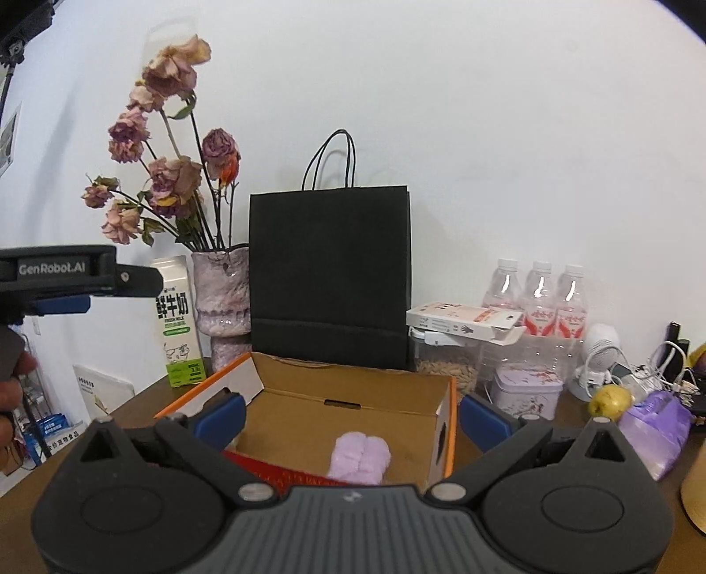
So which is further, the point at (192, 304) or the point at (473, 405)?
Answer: point at (192, 304)
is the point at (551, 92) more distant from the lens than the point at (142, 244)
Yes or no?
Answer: No
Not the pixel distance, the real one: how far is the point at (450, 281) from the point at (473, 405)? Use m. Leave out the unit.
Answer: 0.449
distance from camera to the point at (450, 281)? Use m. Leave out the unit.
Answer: 0.540
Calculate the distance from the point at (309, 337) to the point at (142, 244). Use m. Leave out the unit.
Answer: 0.537
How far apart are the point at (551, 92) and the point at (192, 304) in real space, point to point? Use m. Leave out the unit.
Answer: 0.741
